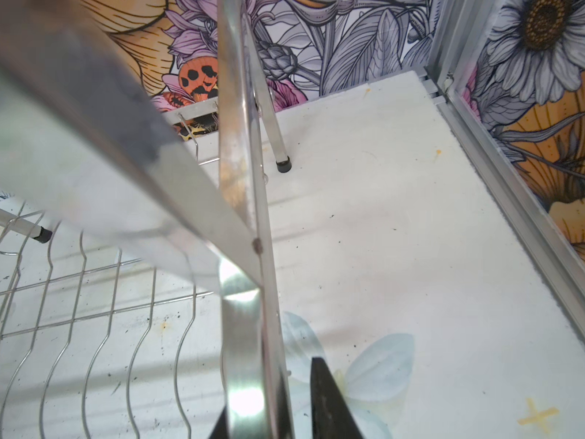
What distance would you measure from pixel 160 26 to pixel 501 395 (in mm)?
414

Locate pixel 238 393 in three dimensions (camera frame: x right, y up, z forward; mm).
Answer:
(-13, -38, 56)

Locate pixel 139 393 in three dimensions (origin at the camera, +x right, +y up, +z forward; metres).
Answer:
(-0.133, -0.141, 0.203)

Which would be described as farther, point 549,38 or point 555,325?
point 549,38

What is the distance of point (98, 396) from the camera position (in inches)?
8.17

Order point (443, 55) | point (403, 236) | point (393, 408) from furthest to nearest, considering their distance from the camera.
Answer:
1. point (443, 55)
2. point (403, 236)
3. point (393, 408)

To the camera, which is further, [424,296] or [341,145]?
[341,145]

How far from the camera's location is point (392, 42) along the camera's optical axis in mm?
320

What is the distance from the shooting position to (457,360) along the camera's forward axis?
18.2 centimetres

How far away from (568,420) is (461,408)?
6.1cm

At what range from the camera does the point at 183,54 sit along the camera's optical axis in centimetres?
27.5

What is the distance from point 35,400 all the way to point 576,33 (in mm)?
545

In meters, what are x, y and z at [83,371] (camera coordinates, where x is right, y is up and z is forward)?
(-0.198, -0.134, 0.219)

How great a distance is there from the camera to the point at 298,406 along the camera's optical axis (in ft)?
0.601

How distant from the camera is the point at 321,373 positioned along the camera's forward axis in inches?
3.17

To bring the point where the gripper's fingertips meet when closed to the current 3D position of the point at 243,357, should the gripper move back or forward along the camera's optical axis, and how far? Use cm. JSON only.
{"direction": "back", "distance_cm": 3.5}

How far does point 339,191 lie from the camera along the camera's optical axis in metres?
0.266

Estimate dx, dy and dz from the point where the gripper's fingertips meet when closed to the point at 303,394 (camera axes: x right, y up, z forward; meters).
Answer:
(0.011, -0.072, 0.093)

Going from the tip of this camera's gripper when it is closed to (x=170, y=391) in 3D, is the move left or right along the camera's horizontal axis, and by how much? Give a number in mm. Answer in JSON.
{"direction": "left", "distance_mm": 101}

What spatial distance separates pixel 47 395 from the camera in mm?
216

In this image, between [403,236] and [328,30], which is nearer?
[403,236]

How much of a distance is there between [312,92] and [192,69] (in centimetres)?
15.6

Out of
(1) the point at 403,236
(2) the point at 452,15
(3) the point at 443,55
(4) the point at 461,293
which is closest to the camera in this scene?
(4) the point at 461,293

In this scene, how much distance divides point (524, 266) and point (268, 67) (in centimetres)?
32.4

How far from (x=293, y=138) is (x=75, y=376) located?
325 mm

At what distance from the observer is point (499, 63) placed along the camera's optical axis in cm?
26.6

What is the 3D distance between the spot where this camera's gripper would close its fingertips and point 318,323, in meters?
0.122
